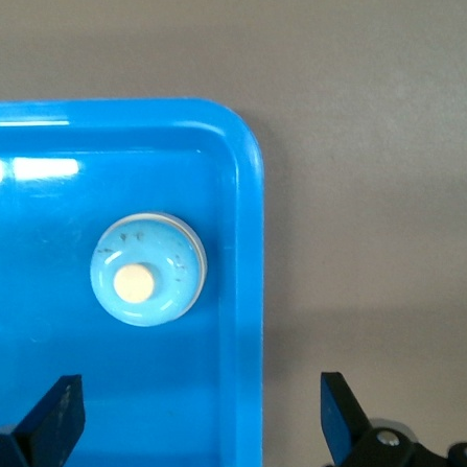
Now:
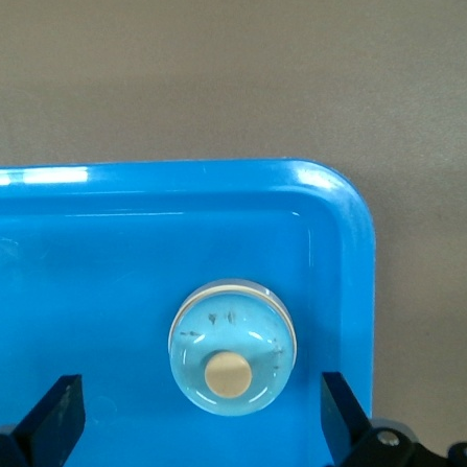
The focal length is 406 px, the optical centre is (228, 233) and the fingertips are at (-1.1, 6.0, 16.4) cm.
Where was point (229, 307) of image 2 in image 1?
[138, 228]
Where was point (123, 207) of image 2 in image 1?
[67, 145]
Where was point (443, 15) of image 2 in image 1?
out of view
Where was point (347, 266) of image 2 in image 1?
[239, 194]
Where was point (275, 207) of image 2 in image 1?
[188, 147]
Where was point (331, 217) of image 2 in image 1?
[228, 152]
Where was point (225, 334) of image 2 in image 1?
[133, 250]
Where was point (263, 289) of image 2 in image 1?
[175, 219]
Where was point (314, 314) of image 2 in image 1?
[219, 241]
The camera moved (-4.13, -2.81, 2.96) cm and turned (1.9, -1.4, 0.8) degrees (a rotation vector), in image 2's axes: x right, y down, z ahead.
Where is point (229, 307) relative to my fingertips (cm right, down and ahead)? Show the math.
Same point in image 1: (138, 228)
Lens distortion: small
Corrected for the turn = (138, 228) rotated by (-1.9, 1.4, -0.8) degrees = (148, 243)
Disparity in x = 148 − 229 = -81 px
Pixels from centre = 148 − 228 = -80 px
Depth = (focal length × move right − pixels from centre × move ahead) ÷ disparity = (406 × (-4.13) − (-80) × 2.96) ÷ (-81) = (-1676.78 − (-236.8)) ÷ (-81) = -1439.98 ÷ (-81) = 17.8 cm
Right of the camera = (x − centre x) × depth ÷ focal length = (229 − 228) × 17.8 ÷ 406 = 0.0 cm
Down from the camera = (y − centre y) × depth ÷ focal length = (307 − 233) × 17.8 ÷ 406 = 3.2 cm
From the fingertips = (right, down, depth) − fingertips = (0.0, 3.2, 17.8) − (-1.1, 6.0, 16.4) = (1.1, -2.8, 1.4) cm
Between the fingers? no
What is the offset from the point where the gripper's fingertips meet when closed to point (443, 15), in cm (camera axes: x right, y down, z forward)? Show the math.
Same point in image 1: out of view, so can't triangulate
Depth ≈ 19.1 cm
Right of the camera ≈ 10.3 cm
Down from the camera ≈ -10.4 cm
From the fingertips = (right, down, depth) − fingertips = (10.3, -10.4, 19.1) − (-1.1, 6.0, 16.4) = (11.4, -16.4, 2.7) cm
Between the fingers? no
